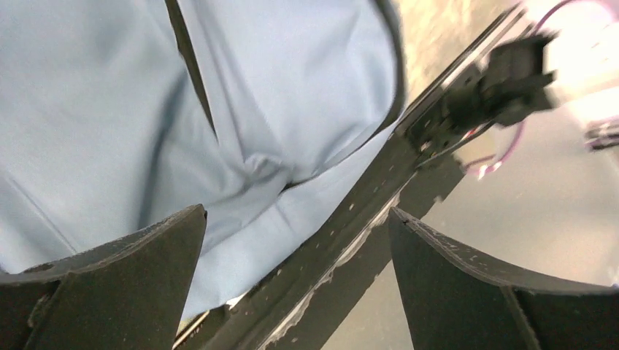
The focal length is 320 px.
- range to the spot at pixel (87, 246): 20.7 cm
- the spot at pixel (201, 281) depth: 27.5 cm
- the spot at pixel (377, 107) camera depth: 32.6 cm
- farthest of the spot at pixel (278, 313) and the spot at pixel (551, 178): the spot at pixel (551, 178)
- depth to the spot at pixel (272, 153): 27.3 cm
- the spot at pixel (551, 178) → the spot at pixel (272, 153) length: 53.7 cm
